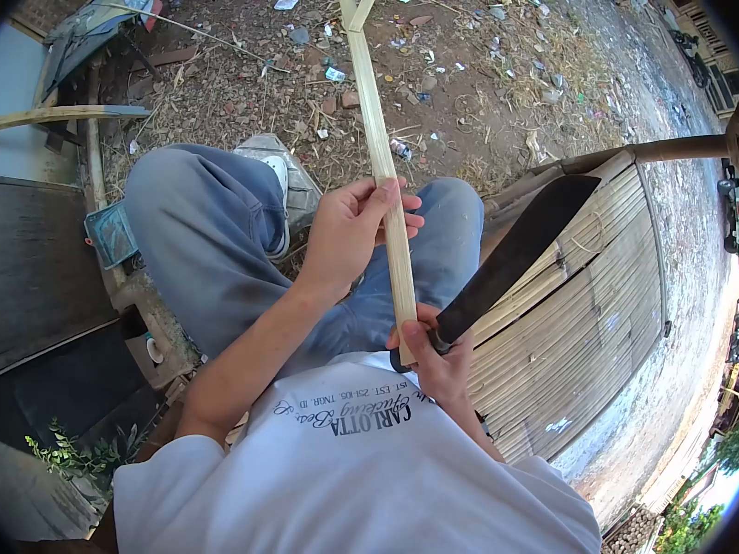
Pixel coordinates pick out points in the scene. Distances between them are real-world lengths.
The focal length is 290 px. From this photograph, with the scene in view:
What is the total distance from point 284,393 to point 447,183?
1.384 feet

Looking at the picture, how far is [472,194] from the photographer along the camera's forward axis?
48.9cm

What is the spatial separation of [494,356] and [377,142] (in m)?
0.51

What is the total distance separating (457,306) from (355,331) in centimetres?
18.2

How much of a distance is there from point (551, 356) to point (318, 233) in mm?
662

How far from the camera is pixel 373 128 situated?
10.01 inches

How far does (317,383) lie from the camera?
1.057 ft

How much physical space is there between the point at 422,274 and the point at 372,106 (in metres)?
0.25

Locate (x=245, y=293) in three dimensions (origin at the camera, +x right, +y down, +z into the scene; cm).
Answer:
(-13.1, 1.8, 28.2)

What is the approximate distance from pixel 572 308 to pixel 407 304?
578mm

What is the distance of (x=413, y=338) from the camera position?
0.26 meters

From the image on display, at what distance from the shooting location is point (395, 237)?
10.37 inches

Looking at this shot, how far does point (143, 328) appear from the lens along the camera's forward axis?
1012 mm

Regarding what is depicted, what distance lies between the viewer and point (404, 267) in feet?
0.87

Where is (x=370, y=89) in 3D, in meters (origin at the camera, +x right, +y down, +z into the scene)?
(0.003, -0.198, 0.253)

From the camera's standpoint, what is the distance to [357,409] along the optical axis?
1.009 ft

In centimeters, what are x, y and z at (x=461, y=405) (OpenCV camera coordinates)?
(10.5, 14.5, 28.7)

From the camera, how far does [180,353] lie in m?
1.00
